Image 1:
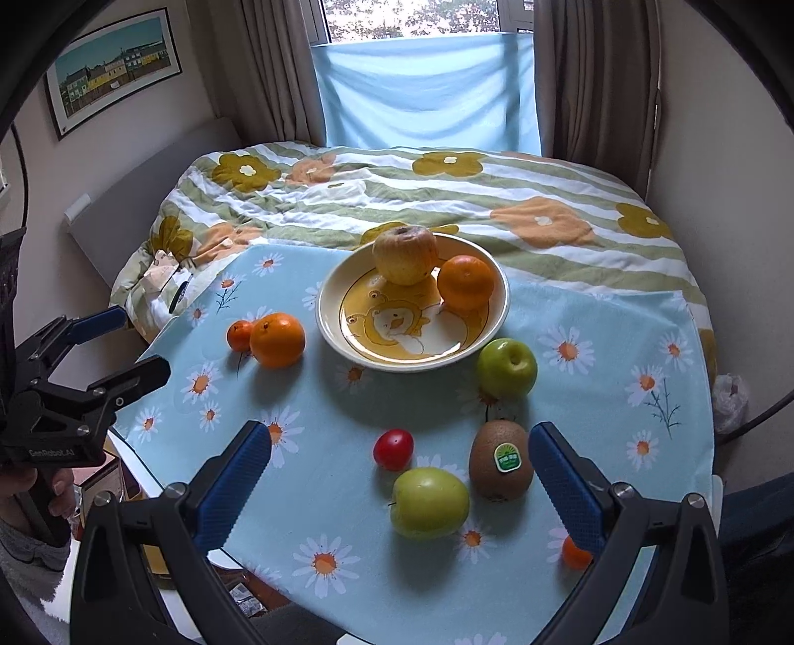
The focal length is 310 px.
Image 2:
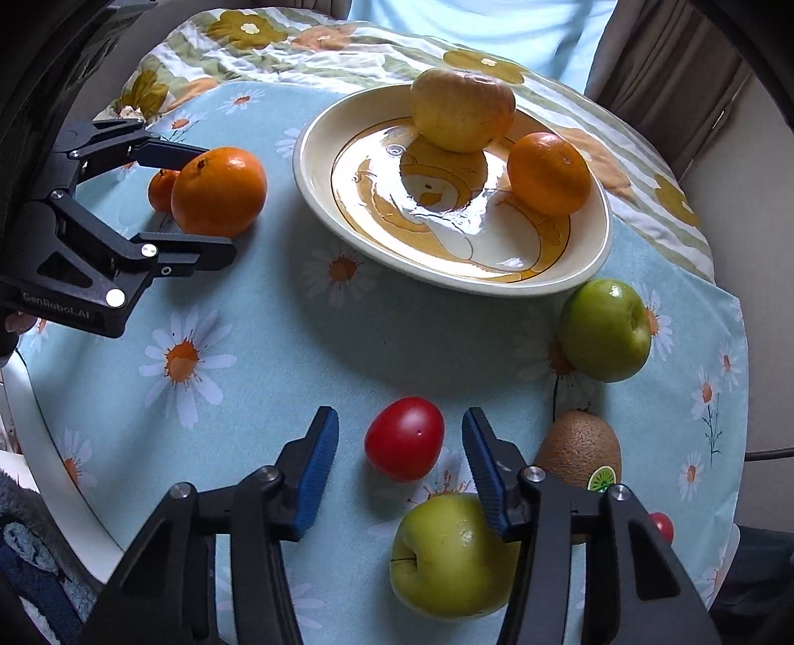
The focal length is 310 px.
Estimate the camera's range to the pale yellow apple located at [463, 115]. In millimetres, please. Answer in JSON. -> {"answer_mm": 144}
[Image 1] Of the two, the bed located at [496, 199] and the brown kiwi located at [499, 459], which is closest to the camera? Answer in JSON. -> {"answer": "brown kiwi"}
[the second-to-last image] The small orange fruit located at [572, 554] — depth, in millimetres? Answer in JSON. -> {"answer_mm": 146}
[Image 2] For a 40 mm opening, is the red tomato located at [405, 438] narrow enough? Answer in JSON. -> {"answer": true}
